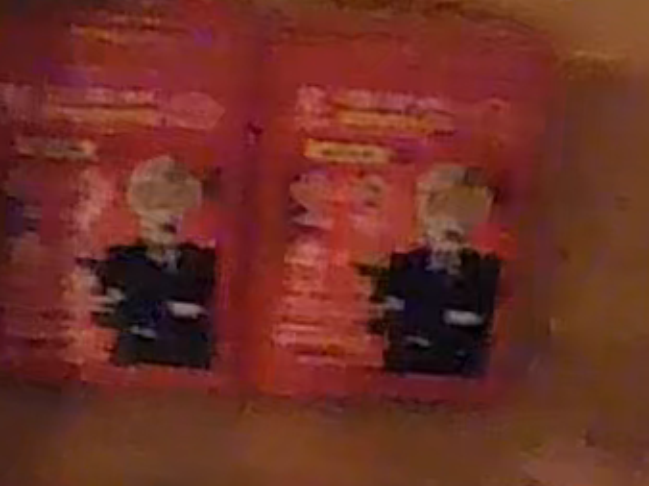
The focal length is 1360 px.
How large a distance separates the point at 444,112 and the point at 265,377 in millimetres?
157

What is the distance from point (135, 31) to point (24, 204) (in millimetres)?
97

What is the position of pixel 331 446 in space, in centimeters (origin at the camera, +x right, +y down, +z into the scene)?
(0.4, 10.3, 68.6)

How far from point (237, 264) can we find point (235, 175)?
4.4 centimetres

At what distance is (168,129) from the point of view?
25.60 inches

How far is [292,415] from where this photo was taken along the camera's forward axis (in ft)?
2.240

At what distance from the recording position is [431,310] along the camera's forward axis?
0.686 meters

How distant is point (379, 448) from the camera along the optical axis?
68.8 cm

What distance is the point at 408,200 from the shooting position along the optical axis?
26.58 inches

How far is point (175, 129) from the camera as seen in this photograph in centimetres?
65.2

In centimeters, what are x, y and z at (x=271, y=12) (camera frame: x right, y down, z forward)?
(-2.5, -10.8, 64.6)

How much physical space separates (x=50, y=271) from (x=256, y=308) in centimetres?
10.3

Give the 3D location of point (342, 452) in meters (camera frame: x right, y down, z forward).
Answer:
(0.009, 0.106, 0.686)

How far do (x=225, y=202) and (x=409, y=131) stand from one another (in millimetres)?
96

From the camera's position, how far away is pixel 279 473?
0.676m

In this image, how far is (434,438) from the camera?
690 mm

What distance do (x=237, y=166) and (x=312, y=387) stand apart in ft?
0.387

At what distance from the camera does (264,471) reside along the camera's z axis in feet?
2.211
